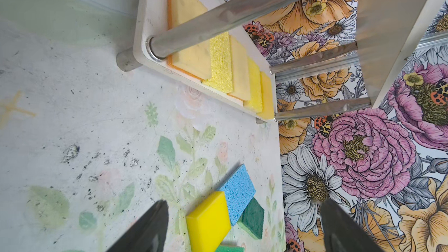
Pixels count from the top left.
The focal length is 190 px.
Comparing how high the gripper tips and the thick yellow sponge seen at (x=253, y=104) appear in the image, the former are lower.
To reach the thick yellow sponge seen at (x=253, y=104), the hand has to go right.
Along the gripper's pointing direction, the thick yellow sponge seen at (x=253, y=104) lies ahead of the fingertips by 12.9 inches.
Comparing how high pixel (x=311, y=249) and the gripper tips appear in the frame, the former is lower.
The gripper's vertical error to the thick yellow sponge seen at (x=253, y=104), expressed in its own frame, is 4.4 inches down.
